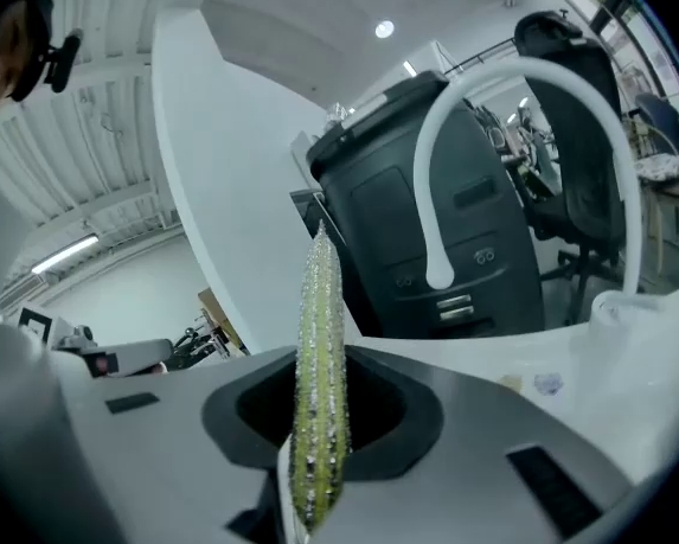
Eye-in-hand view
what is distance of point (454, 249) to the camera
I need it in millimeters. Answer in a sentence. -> The camera's distance to point (454, 249) comes out to 425 mm.
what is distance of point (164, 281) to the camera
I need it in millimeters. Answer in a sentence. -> The camera's distance to point (164, 281) comes out to 2415 mm.
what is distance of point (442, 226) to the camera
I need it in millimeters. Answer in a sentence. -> The camera's distance to point (442, 226) comes out to 418 mm.
